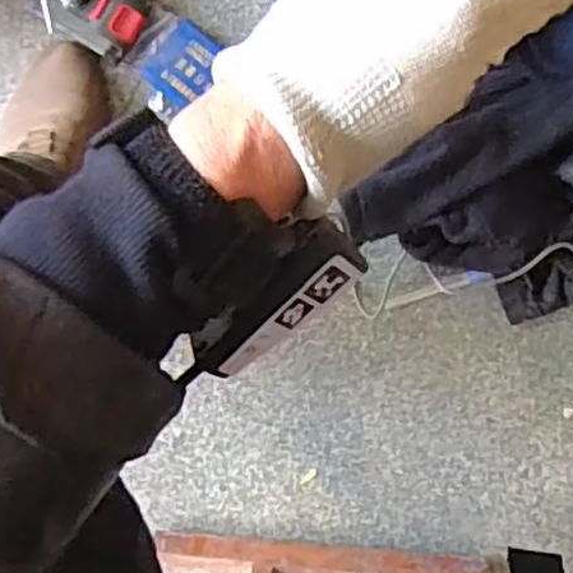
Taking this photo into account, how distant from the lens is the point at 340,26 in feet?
0.744

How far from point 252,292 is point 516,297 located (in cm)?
49.9

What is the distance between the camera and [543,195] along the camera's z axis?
0.674 metres

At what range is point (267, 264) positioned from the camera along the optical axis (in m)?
0.280

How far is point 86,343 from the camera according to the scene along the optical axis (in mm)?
232

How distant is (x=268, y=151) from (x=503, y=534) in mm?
613

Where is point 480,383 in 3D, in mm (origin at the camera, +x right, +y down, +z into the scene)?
(177, 88, 747)

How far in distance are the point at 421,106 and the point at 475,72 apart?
1.8 cm

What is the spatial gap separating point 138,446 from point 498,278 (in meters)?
0.521

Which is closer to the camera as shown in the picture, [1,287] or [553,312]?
[1,287]

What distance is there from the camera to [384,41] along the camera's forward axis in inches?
8.71

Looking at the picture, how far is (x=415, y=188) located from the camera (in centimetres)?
63.1

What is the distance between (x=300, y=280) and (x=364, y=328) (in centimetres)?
46.8

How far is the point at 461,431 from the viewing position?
0.749 meters

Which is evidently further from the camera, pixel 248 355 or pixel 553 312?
pixel 553 312

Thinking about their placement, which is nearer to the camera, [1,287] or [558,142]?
[1,287]

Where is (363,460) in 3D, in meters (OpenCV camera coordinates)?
(0.071, 0.159, 0.757)

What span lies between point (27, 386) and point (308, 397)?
55.1cm

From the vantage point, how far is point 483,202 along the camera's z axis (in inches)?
25.88

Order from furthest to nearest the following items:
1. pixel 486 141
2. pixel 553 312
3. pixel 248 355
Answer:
pixel 553 312 > pixel 486 141 > pixel 248 355

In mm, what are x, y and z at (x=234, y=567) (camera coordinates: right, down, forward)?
(-47, 252, 741)

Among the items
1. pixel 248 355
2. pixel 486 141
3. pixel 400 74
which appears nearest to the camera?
pixel 400 74

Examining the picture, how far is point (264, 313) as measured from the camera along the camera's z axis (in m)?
0.290
